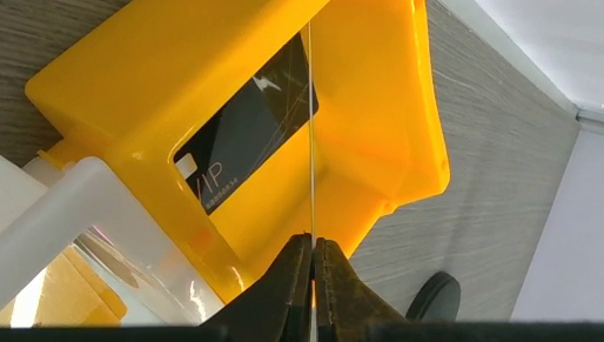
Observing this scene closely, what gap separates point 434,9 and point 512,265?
1.770ft

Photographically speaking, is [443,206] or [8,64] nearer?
[8,64]

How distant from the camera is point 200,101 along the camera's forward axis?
0.119 meters

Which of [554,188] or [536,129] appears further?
[554,188]

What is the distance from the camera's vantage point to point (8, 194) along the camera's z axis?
124mm

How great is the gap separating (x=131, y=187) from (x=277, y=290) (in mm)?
41

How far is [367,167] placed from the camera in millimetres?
268

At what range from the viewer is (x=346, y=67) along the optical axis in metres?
0.216

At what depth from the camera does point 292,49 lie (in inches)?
8.50

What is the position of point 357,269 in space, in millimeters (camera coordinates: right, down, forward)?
(42, 74, 378)

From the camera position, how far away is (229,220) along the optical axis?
0.248 metres

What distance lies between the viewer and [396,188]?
265mm

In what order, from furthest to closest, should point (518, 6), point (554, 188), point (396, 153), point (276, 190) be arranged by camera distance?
point (554, 188)
point (518, 6)
point (276, 190)
point (396, 153)

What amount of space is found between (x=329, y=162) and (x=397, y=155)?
5.2 cm

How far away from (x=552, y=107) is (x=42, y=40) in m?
0.643

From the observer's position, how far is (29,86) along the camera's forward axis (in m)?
0.159

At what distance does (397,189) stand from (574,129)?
0.655 metres

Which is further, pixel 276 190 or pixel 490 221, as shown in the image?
pixel 490 221

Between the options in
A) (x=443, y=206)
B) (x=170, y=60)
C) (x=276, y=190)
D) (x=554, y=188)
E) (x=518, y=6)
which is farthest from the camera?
(x=554, y=188)

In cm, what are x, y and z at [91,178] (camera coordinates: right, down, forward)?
(-4.3, 0.1, 10.4)

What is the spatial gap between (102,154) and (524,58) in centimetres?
51.8

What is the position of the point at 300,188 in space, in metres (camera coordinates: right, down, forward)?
(-0.001, 0.010, 0.281)

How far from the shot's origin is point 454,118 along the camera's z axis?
423 mm
